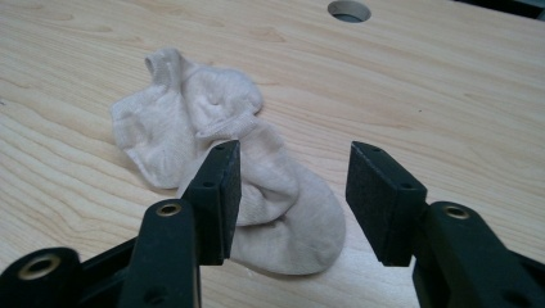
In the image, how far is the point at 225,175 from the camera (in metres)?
0.080

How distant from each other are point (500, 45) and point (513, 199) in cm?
18.7

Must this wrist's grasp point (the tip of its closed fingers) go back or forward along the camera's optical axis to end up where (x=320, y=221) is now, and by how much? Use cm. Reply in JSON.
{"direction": "forward", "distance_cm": 4.0}

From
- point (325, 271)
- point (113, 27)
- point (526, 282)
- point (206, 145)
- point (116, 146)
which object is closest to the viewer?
point (526, 282)

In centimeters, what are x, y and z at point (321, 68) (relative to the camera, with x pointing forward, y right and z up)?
(25.3, 4.5, 7.7)

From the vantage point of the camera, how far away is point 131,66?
0.805ft

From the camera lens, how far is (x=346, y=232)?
16.6cm

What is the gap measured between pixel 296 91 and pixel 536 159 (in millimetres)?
186

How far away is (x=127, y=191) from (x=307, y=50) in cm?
19.8

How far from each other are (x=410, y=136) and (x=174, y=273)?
20.7 centimetres

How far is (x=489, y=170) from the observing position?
19.8cm

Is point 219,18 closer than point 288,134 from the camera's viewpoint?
No

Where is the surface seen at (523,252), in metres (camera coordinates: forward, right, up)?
(0.165, 0.150, -0.059)

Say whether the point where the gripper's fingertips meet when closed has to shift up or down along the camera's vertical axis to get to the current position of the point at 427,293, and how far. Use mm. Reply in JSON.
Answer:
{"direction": "down", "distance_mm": 25}

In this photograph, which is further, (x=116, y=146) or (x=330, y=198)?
(x=116, y=146)

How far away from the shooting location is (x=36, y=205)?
0.555 feet

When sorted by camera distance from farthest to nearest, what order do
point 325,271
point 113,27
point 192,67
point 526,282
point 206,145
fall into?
point 113,27, point 192,67, point 206,145, point 325,271, point 526,282

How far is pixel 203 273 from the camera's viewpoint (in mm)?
151

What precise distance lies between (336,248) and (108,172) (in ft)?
0.498

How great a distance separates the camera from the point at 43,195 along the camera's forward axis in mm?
173

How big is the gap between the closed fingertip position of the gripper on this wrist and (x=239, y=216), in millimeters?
54

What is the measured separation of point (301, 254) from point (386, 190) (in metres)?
0.086

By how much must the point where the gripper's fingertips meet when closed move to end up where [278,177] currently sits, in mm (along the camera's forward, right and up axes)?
(44, -5, -7)

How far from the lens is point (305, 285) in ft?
0.488

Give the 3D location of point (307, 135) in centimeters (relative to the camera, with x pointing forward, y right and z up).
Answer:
(20.9, 2.7, 1.4)

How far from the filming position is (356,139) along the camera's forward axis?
0.208 m
